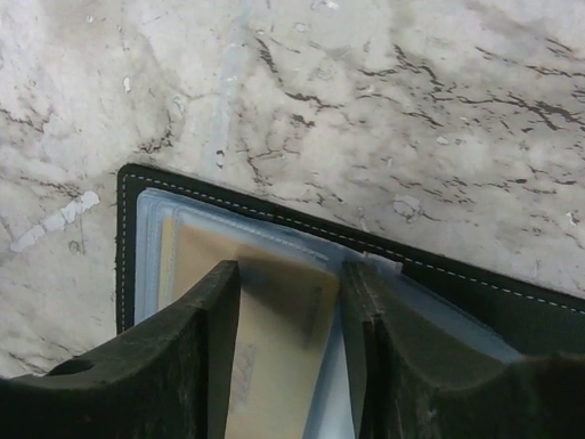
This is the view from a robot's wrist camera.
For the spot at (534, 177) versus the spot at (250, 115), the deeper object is the spot at (250, 115).
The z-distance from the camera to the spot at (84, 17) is sixteen centimetres.
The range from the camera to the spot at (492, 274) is thirteen centimetres.
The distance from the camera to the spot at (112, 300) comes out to twenty centimetres.
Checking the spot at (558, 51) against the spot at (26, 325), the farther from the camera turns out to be the spot at (26, 325).
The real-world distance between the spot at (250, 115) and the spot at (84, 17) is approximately seven centimetres.
